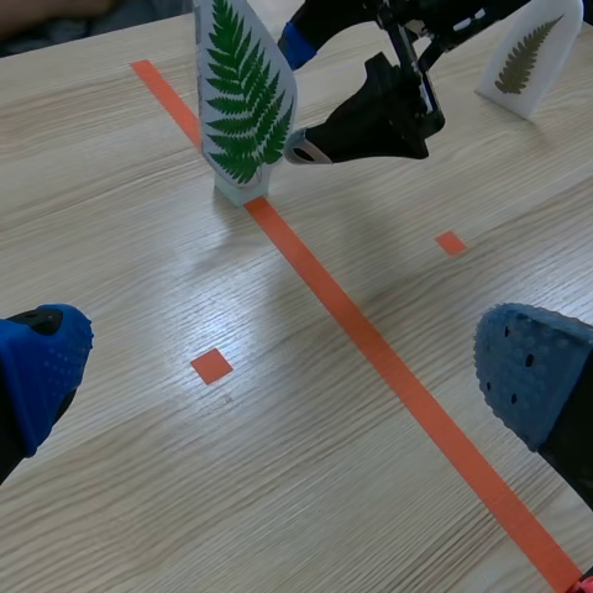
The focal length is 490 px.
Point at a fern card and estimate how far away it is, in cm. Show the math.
Pixel: (243, 93)
Edge pixels: (199, 104), (296, 98)
Size in the image = sqrt((296 - 199)^2 + (104 - 98)^2) = 97 px
Real size ≈ 5.9 cm
Distance = focal length * real size / size in the image = 490 * 5.9 / 97 = 29.8 cm
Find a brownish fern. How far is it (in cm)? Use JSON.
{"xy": [524, 56], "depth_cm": 41.3}
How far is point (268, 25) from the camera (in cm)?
49.5
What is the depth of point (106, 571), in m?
0.24
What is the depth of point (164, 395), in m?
0.29
